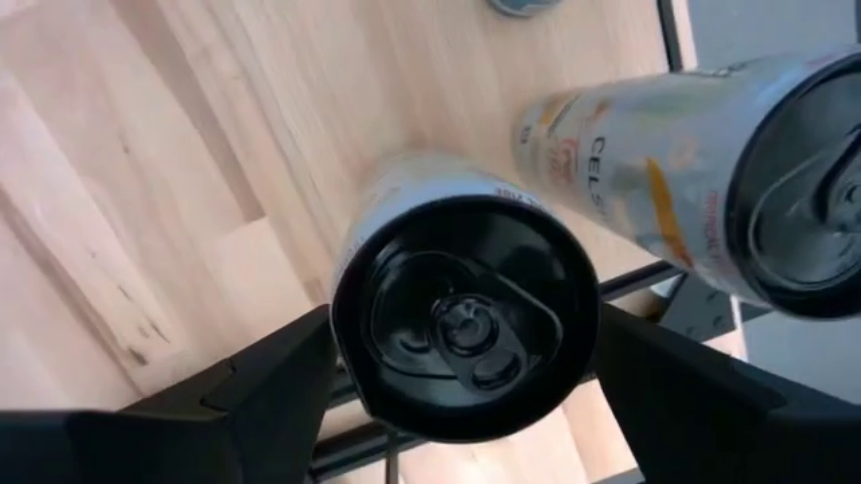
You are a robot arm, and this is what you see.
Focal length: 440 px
Determine the vertical component, in the gripper camera image, of the can at pixel 694,156's offset from the gripper's pointing line. [millimeters] Tell me briefly. Estimate: 40 mm up.
Estimate how far the can at pixel 694,156 sits to the left or right of the gripper tips. [millimeters] Tell me briefly. 48 mm right, approximately.
depth from camera for the can at pixel 694,156
[millimeters] Tell me briefly. 94 mm, roughly.
